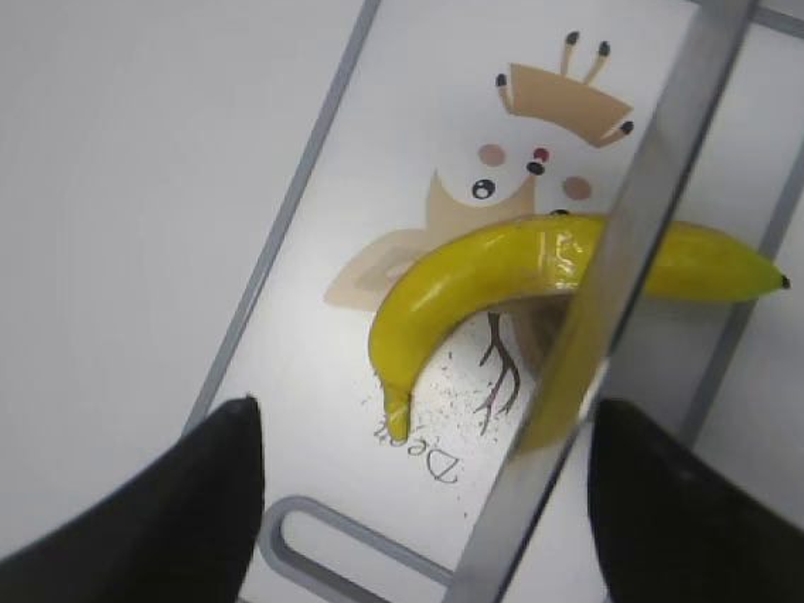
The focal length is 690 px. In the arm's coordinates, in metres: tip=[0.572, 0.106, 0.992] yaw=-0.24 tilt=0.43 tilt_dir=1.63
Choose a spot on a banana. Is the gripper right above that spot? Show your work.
Banana: at (528, 256)
Spot straight below the gripper: (477, 359)
Gap right in the picture ≈ 0.024 m
Gap up in the picture ≈ 0.047 m
Picture right, in the arm's axes = (cos(yaw), sin(yaw)) = (cos(-0.24), sin(-0.24)) = (0.971, -0.238)
Picture up, in the arm's axes = (-sin(yaw), cos(yaw)) = (0.238, 0.971)
Move = gap right × picture right + gap up × picture up = 0.024 × (0.971, -0.238) + 0.047 × (0.238, 0.971) = (0.034, 0.040) m
Goal = tip + move = (0.572, 0.106) + (0.034, 0.040) = (0.606, 0.146) m
Distance to move = √(0.034² + 0.040²) = 0.052 m
Lined up (within 0.02 m)? 0.052 ≥ 0.02, so no
